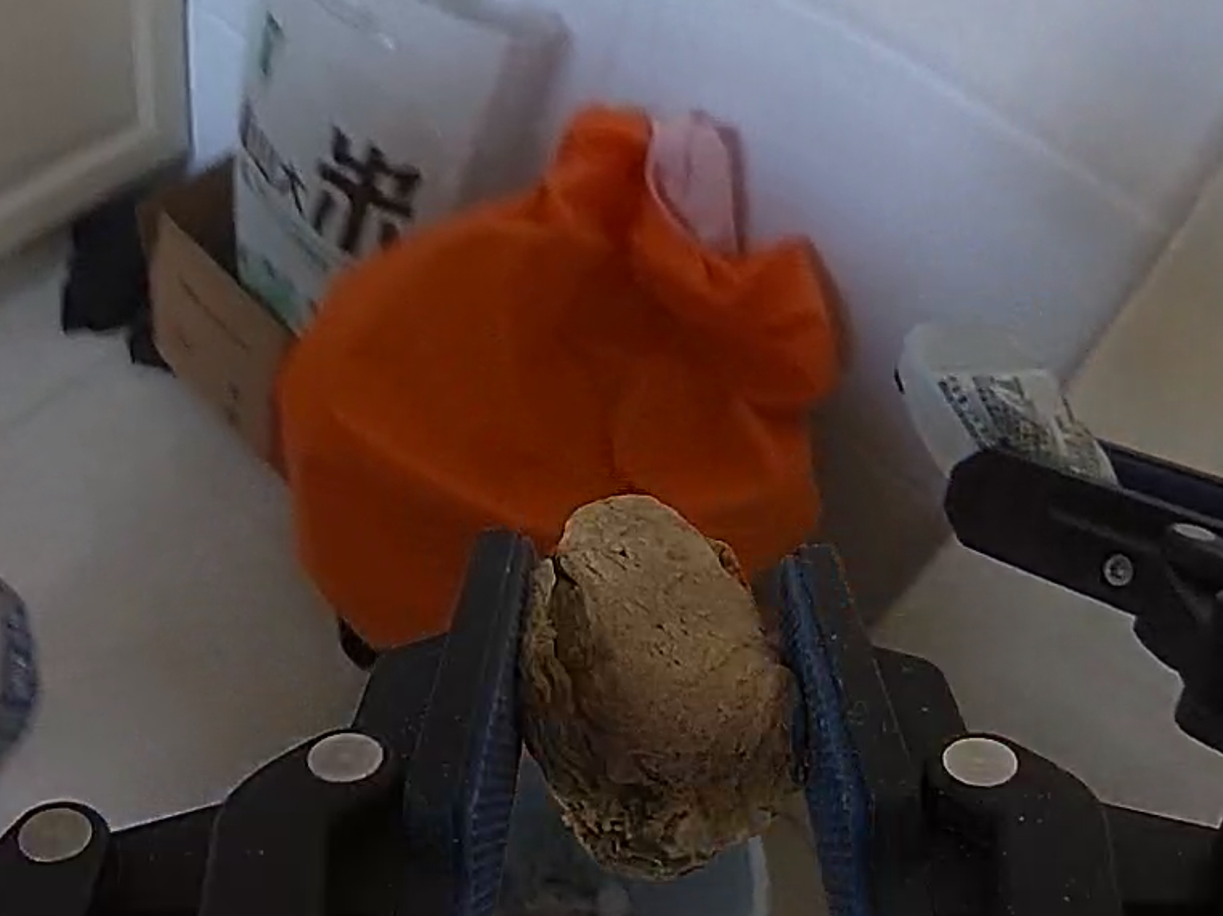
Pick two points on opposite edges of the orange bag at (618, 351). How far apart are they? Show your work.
True size ≈ 35.4 cm
Endpoints: (280, 421), (829, 309)
Size in the image = √((829 − 280)² + (421 − 309)²) = 560 px
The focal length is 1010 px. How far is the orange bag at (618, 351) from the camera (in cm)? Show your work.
Distance = focal length × true size ÷ size in the image = 1010 × 35.4 ÷ 560 = 63.8 cm
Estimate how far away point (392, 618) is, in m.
0.593
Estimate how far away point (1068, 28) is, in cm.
50.8
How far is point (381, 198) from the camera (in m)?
0.729
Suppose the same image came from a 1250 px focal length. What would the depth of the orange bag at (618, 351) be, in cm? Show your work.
Distance = focal length × true size ÷ size in the image = 1250 × 35.4 ÷ 560 = 79.0 cm
